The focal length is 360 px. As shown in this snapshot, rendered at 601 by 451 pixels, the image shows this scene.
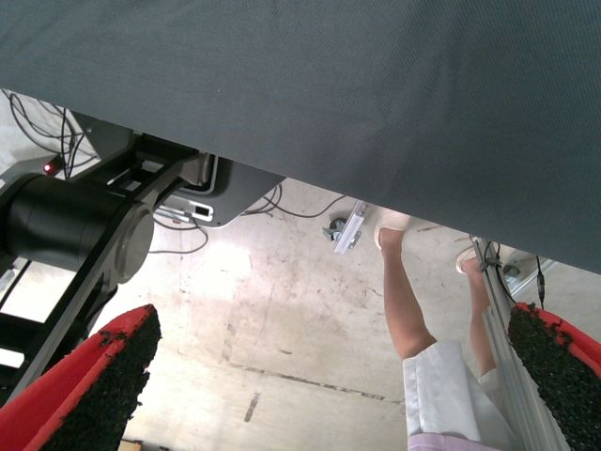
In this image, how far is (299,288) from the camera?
173.3cm

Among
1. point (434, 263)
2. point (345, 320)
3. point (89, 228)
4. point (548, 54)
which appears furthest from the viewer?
point (345, 320)

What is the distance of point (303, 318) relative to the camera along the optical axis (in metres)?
1.896

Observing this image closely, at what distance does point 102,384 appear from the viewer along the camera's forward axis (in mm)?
69

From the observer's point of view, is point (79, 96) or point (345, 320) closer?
point (79, 96)

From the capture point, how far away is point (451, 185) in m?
0.212

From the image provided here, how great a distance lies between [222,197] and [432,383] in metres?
0.689

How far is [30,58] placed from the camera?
190mm

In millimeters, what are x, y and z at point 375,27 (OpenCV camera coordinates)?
(34, -93, 162)

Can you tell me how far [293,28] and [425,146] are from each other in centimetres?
9.1

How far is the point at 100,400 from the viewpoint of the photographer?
0.227 ft

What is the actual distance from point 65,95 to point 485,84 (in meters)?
0.223

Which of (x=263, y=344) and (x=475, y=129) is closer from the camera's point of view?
(x=475, y=129)

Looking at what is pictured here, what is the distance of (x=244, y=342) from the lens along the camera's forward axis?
2.127 meters

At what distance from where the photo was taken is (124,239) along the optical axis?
491mm

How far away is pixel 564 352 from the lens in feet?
0.245

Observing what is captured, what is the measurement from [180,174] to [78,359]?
755 millimetres

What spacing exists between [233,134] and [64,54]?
0.310 ft

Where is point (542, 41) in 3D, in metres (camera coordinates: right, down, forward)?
(0.106, -0.084, 0.157)

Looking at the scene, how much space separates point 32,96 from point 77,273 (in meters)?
0.281

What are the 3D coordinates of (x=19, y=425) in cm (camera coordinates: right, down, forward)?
(-4.6, 3.1, 5.9)

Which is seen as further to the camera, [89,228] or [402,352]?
[402,352]

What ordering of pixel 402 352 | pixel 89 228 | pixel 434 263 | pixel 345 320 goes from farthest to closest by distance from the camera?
pixel 345 320 > pixel 434 263 > pixel 402 352 > pixel 89 228
